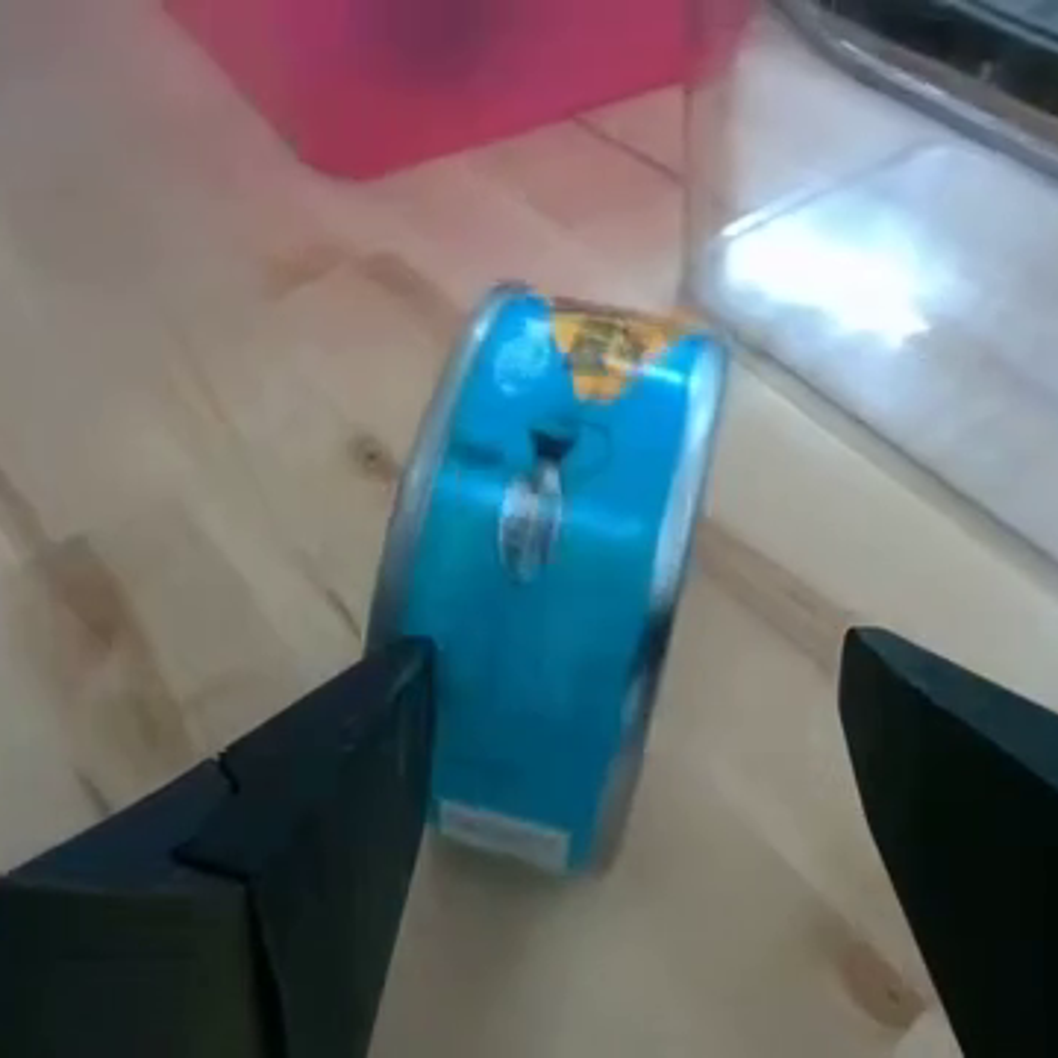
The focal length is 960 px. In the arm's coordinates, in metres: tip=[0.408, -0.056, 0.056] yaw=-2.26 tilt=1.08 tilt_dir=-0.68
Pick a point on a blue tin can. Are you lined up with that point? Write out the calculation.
Blue tin can: at (551, 495)
Where the gripper would land, going straight down: (661, 682)
Offset right in the image ~ -0.012 m
Offset up in the image ~ 0.015 m
Image right, in the arm's axes = (cos(yaw), sin(yaw)) = (cos(-2.26), sin(-2.26)) = (-0.636, -0.772)
Image up, in the arm's axes = (-sin(yaw), cos(yaw)) = (0.772, -0.636)
Move = offset right * image right + offset up * image up = -0.012 * (-0.636, -0.772) + 0.015 * (0.772, -0.636) = (0.019, 0.000) m
Target = tip + move = (0.408, -0.056) + (0.019, 0.000) = (0.427, -0.056) m
Length of the move = sqrt(0.019**2 + 0.000**2) = 0.019 m
Lined up (within 0.02 m)? 0.019 < 0.02, so yes
